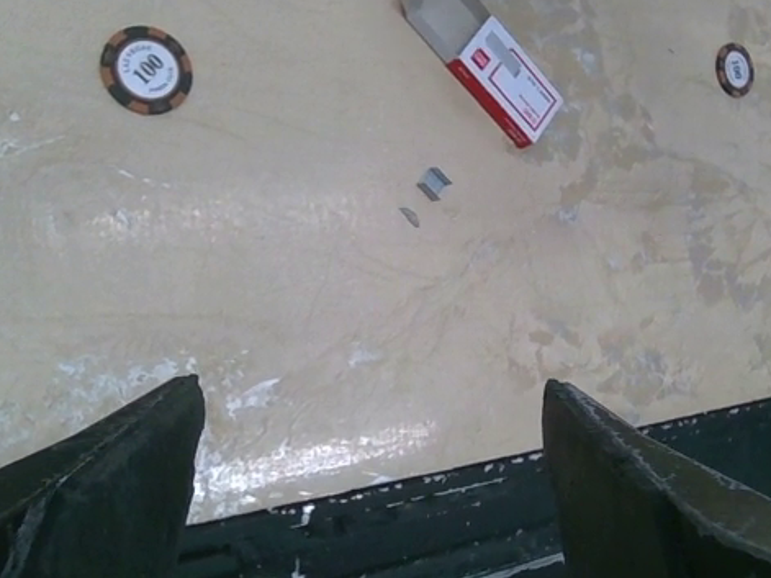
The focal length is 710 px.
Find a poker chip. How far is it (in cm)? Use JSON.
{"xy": [146, 64], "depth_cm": 31.7}
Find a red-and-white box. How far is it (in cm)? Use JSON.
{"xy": [483, 56], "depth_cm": 39.1}
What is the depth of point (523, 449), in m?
0.417
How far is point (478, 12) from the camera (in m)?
0.397
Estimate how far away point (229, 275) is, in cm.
33.5
